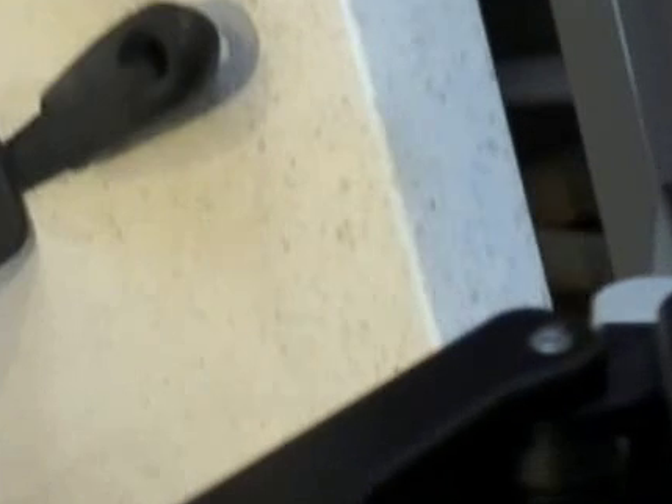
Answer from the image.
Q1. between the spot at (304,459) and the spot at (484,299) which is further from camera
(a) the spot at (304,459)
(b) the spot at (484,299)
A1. b

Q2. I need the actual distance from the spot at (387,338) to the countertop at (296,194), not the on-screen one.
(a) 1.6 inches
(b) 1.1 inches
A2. a

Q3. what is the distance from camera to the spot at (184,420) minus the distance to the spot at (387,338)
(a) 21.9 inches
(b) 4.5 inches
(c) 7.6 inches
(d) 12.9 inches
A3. b

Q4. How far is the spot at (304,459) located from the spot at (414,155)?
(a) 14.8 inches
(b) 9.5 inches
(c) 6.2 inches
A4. c

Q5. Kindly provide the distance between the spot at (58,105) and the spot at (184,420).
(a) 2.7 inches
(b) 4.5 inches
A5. b

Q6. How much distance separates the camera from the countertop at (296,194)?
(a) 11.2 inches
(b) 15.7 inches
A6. a

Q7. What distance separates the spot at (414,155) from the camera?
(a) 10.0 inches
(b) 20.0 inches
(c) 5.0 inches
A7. a

